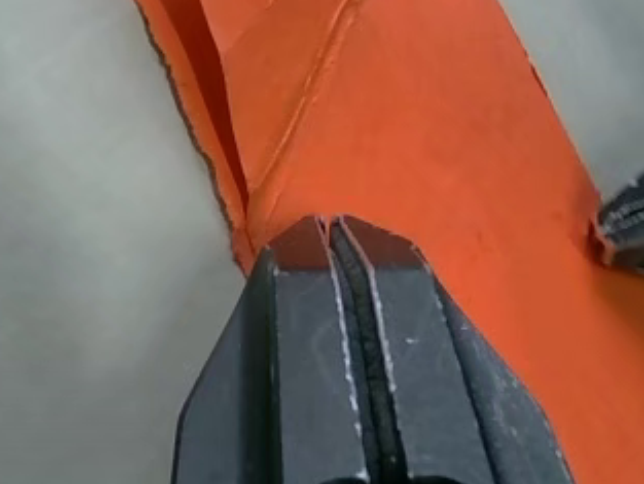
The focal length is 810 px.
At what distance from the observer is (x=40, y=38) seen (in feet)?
0.341

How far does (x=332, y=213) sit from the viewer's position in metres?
0.104

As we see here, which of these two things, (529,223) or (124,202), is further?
(529,223)

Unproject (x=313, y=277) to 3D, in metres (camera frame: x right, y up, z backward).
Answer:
(-0.001, -0.003, -0.076)

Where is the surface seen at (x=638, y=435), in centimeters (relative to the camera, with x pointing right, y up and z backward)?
(4.5, -2.8, -12.0)

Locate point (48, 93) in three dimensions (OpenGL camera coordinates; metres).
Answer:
(-0.035, 0.019, -0.101)

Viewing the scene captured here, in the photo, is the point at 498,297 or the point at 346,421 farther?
the point at 498,297

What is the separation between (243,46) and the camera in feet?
0.350

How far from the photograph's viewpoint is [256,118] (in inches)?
4.08

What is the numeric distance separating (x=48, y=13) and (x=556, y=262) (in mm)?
84

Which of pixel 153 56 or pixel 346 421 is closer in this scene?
pixel 346 421

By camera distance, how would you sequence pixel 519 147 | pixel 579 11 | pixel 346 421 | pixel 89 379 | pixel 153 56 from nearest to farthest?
pixel 346 421
pixel 89 379
pixel 153 56
pixel 519 147
pixel 579 11

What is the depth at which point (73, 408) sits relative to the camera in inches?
3.36

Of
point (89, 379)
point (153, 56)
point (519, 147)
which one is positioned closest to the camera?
point (89, 379)

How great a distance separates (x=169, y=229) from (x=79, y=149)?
0.050 feet

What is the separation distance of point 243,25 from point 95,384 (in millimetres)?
51

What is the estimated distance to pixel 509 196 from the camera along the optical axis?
0.421 feet

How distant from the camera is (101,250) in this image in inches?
3.75

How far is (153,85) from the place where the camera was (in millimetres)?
108

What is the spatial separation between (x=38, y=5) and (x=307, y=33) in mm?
37

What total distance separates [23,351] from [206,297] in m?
0.023

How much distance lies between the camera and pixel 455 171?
123mm

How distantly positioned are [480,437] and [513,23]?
0.118 m
